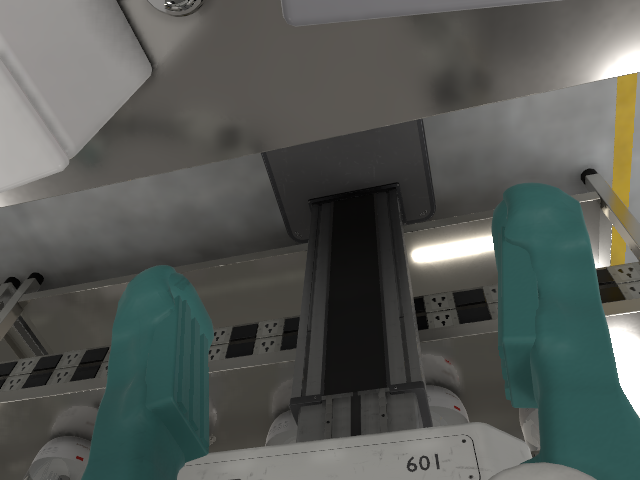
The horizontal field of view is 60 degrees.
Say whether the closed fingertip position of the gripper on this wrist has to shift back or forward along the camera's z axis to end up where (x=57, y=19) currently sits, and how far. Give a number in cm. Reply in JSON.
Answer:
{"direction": "forward", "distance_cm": 21.0}

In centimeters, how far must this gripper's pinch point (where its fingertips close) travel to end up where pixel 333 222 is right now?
121.9

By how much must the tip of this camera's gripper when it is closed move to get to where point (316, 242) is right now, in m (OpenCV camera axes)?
(-0.013, 0.000, 1.173)

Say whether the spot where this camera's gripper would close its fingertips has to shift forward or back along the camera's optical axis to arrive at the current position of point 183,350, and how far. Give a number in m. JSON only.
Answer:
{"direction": "back", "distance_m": 0.018}

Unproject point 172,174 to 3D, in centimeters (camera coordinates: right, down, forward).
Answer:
(-45.2, -20.1, 170.2)

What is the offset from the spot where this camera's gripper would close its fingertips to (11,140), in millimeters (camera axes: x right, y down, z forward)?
(-167, -59, 170)

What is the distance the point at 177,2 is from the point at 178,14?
1.3 cm

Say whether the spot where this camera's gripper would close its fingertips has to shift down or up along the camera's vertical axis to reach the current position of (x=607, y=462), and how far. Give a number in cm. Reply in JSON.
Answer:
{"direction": "down", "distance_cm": 2.0}

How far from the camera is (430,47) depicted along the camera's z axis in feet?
1.398

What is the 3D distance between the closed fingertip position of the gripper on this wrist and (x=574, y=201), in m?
0.049

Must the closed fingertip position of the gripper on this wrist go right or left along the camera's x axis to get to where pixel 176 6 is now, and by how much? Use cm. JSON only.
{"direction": "left", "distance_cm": 10.2}

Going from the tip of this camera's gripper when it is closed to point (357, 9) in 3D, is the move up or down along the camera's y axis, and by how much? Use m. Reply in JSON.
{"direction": "up", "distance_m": 0.103}

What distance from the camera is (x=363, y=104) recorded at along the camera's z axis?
1.489 feet

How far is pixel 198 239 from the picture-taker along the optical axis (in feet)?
6.019

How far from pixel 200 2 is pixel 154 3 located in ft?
0.101

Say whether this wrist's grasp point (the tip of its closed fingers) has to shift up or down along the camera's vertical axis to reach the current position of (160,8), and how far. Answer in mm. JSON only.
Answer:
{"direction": "up", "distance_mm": 164}

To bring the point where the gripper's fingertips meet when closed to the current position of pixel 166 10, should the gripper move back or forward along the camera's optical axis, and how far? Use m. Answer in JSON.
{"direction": "forward", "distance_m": 0.257}

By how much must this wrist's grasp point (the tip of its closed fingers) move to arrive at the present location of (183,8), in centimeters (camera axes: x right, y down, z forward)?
(-9.8, -16.4, 25.5)

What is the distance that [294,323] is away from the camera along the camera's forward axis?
140.0 centimetres

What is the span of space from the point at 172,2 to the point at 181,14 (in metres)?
0.014
